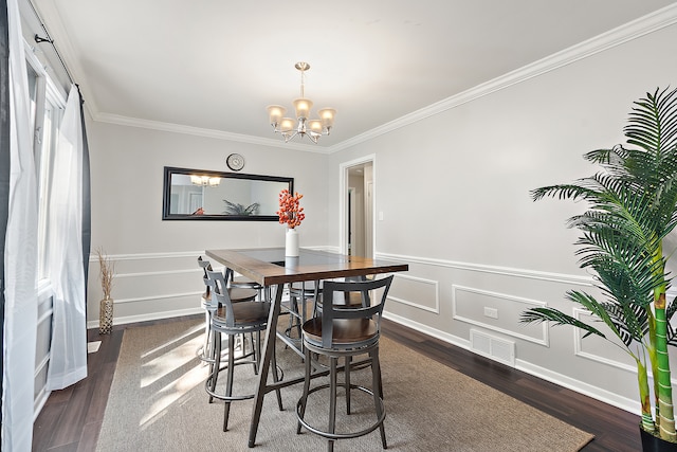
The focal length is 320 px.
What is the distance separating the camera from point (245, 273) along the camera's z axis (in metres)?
1.87

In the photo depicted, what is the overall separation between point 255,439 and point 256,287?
145 centimetres

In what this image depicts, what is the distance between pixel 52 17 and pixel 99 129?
2.13 meters

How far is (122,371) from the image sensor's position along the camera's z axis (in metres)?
2.70

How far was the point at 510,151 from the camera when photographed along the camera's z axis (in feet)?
9.39

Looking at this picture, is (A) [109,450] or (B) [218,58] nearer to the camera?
(A) [109,450]

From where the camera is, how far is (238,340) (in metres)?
3.45

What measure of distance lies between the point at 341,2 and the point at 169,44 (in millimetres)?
1369

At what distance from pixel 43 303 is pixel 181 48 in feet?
6.94

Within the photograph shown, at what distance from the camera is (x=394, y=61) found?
2.65 metres

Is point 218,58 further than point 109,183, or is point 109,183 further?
point 109,183

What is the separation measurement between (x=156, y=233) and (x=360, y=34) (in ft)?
11.6

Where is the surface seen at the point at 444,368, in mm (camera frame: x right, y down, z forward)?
(914, 1228, 2754)

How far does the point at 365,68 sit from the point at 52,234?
111 inches

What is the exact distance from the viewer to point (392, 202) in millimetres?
4180

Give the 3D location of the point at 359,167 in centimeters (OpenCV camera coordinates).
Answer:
(36, -103, 564)

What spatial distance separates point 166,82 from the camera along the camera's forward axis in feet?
9.95

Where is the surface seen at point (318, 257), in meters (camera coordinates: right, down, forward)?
(-0.15, 0.25, 2.53)

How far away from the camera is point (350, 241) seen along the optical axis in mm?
6824

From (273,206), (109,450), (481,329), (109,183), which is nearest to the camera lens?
(109,450)

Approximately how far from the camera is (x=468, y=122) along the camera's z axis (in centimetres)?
323

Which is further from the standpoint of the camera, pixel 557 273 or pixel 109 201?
pixel 109 201

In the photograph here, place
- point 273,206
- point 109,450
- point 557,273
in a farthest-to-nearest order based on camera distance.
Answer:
point 273,206 → point 557,273 → point 109,450
